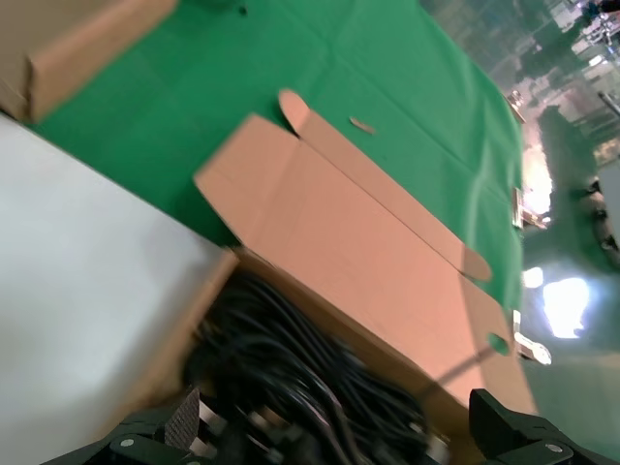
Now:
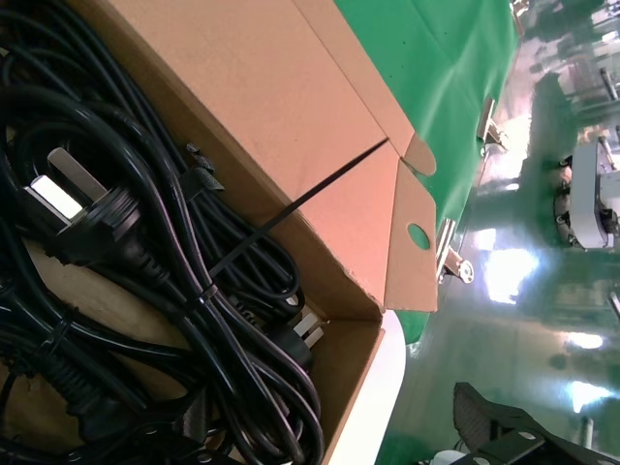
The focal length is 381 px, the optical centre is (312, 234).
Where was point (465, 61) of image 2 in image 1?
[486, 167]
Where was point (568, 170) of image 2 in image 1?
[598, 195]
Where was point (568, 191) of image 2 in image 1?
[605, 215]
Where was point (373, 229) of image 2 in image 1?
[464, 353]
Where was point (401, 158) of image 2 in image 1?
[459, 271]
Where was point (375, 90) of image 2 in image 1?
[427, 224]
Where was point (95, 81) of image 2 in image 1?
[276, 316]
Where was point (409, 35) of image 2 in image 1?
[438, 166]
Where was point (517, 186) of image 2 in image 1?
[551, 220]
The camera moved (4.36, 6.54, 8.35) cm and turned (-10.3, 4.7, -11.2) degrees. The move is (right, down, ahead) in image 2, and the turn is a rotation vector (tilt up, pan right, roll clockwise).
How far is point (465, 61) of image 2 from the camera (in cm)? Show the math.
Match in image 1: (486, 167)
Lens distortion: small
With the camera's turn undone = (486, 167) rotated by (10.3, -4.7, 11.2) degrees = (472, 131)
Parallax in y = 131 − 61 = 70 px
Pixels from centre = 131 − 234 = -103 px
Depth = (focal length × move down − pixels from centre × move ahead) / parallax = (381 × 6.54 − (-103) × 8.35) / 70 = (2491.74 − (-860.05)) / 70 = 3351.79 / 70 = 47.9 cm
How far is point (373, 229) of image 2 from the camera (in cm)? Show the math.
Match in image 1: (464, 353)
Lens distortion: small
With the camera's turn undone = (464, 353) rotated by (10.3, -4.7, 11.2) degrees = (406, 301)
Parallax in y = 301 − 229 = 72 px
Pixels from centre = 301 − 234 = 67 px
Depth = (focal length × move down − pixels from centre × move ahead) / parallax = (381 × 6.54 − 67 × 8.35) / 72 = (2491.74 − 559.45) / 72 = 1932.29 / 72 = 26.8 cm
